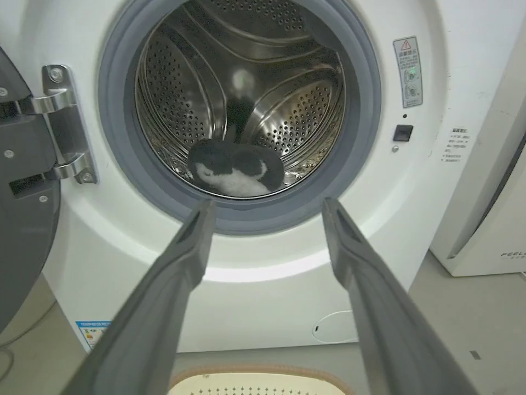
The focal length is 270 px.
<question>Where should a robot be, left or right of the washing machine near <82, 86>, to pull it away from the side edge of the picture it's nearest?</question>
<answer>Right</answer>
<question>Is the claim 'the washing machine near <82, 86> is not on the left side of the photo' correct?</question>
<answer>No</answer>
